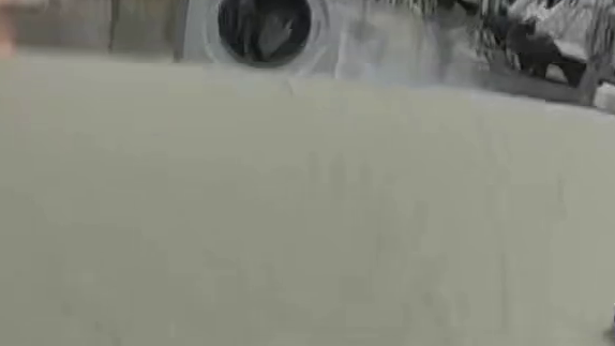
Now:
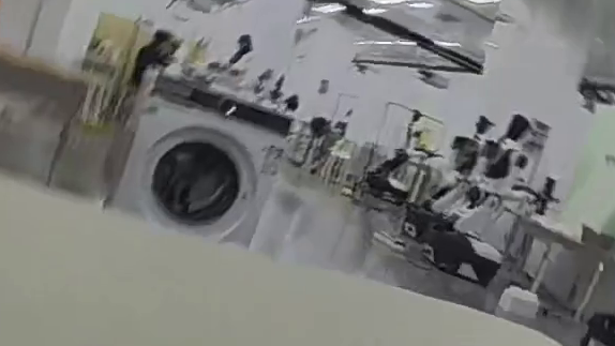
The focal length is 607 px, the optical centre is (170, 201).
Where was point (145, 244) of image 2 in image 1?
[228, 89]
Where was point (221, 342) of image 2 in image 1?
[342, 182]
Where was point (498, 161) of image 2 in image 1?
out of view
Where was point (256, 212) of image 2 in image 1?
[334, 42]
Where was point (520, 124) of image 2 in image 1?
out of view
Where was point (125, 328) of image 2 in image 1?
[228, 186]
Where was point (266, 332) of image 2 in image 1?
[388, 163]
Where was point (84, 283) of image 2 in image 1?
[168, 143]
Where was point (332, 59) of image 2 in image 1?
out of view
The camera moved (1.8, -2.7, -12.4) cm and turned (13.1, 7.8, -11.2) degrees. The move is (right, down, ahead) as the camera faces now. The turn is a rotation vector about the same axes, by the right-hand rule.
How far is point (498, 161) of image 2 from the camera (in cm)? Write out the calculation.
In image 1: out of view, so can't triangulate
Depth by eye ≈ 493.9 cm
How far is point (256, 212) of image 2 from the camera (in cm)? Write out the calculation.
In image 1: (334, 42)
Lens distortion: too large to triangulate
Depth by eye ≈ 244.8 cm
